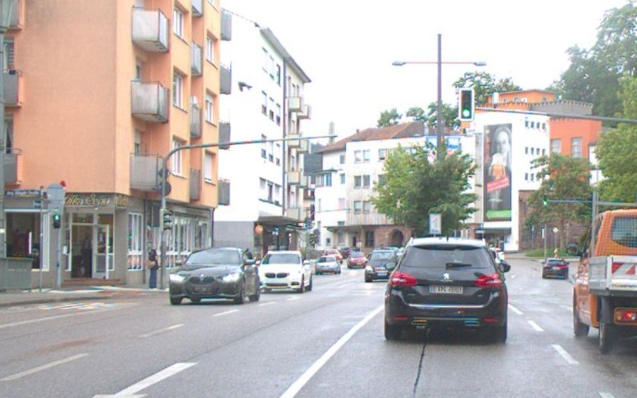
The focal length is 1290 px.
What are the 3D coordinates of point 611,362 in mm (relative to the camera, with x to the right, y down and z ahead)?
(3453, 1844, 14912)

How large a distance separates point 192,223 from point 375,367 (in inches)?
2133

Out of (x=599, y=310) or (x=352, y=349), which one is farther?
(x=599, y=310)

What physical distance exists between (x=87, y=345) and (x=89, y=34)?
36847 mm

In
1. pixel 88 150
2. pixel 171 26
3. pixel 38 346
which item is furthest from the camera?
pixel 171 26

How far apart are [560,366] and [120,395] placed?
4.94m

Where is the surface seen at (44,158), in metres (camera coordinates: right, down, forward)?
(-10.65, -1.50, 52.30)

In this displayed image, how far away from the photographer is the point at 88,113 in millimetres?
52177

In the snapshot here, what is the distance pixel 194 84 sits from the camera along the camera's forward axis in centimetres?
6509

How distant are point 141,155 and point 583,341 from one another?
126 feet

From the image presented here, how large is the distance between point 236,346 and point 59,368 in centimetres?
288

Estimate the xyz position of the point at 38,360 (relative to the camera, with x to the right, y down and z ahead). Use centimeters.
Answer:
(-315, 176, 1509)

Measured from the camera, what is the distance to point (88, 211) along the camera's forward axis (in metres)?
54.3

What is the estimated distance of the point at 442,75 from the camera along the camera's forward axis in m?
63.5

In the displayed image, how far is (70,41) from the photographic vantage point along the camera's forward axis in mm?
52289

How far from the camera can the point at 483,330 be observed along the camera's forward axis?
63.5 feet

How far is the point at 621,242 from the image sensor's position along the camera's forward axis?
1763 cm

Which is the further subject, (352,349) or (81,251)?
(81,251)

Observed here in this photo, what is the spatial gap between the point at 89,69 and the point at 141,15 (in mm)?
3721

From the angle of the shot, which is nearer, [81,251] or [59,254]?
[59,254]

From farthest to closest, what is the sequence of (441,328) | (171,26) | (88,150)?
(171,26) → (88,150) → (441,328)

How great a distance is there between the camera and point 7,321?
22.7 metres

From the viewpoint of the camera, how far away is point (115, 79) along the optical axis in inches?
2054
